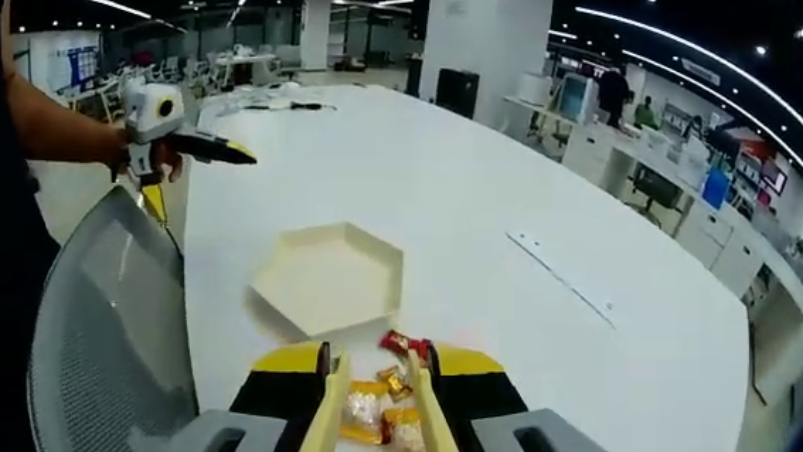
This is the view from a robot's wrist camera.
Input: Would cropping away the left half of the photo leave the white strip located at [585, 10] in it?
[a] no [b] yes
Output: [b] yes
Input: Imagine wiping the image blank with a sideways stroke beginning at the right border. Does the white strip vanish ahead of the centre point?
[a] no [b] yes
Output: [b] yes
